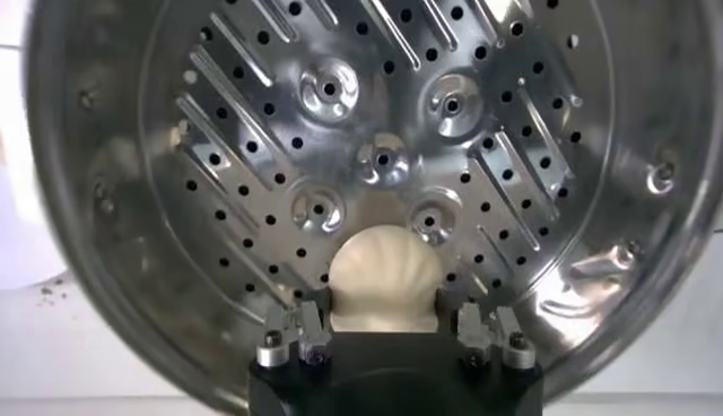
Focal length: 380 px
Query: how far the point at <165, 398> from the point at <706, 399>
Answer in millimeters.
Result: Approximately 707 mm.
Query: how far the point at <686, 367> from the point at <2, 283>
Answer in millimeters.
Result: Approximately 819 mm.
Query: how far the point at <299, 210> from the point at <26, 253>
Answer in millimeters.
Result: Approximately 318 mm.
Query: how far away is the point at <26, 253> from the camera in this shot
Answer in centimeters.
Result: Estimated at 37.5 cm.
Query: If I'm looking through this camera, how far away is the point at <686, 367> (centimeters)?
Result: I'd estimate 49.5 cm.
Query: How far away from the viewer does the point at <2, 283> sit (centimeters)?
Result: About 38.3 cm.
